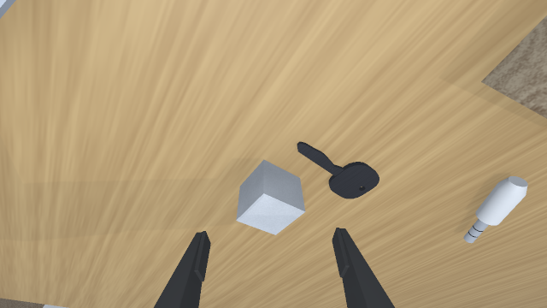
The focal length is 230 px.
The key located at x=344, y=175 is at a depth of 13.5 centimeters.
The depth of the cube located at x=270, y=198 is 11.0 centimeters.
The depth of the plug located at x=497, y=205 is 14.5 centimeters.
